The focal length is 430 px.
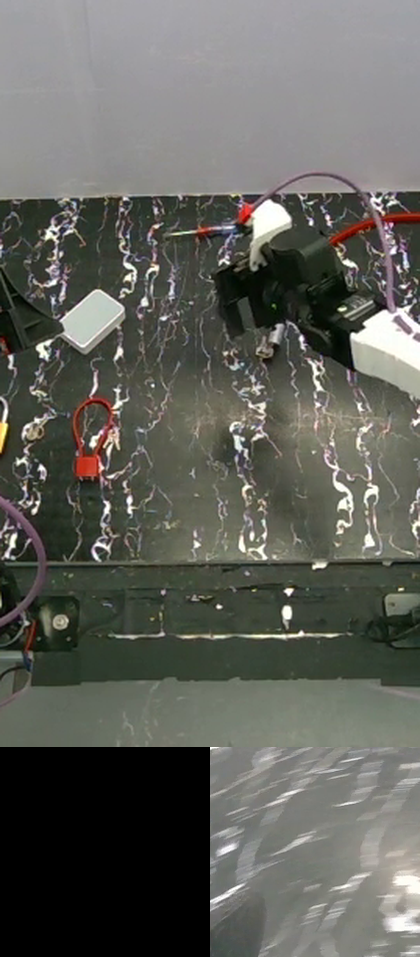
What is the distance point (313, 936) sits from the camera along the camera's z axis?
30.6 cm

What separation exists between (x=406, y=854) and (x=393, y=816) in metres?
0.03

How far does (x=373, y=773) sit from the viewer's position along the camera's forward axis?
1.026 feet

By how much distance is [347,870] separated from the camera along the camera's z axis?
1.008 feet

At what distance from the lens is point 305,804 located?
0.32m

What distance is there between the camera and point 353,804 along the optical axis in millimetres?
313

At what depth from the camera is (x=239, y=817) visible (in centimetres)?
33.0

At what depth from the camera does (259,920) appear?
0.494 ft

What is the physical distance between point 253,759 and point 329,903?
0.12 meters

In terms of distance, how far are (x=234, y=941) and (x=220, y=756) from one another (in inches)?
9.46

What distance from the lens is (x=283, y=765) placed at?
329mm

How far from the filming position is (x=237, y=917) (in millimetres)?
129

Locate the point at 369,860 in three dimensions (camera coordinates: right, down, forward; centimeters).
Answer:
(4.0, 0.6, 30.5)

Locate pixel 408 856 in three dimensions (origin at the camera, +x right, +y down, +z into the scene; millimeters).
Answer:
(66, 3, 299)

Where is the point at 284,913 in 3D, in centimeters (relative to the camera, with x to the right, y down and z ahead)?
(-2.0, 4.3, 31.3)
